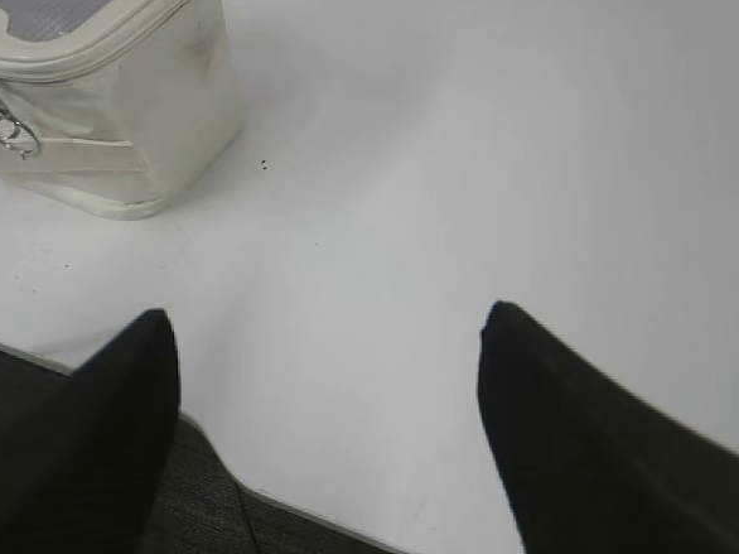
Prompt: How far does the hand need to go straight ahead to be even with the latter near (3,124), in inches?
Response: About 11 in, forward only.

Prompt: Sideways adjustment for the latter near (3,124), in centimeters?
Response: Something like 19 cm left.

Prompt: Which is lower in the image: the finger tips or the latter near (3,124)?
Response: The finger tips are lower in the image.

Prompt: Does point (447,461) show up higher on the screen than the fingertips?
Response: No.

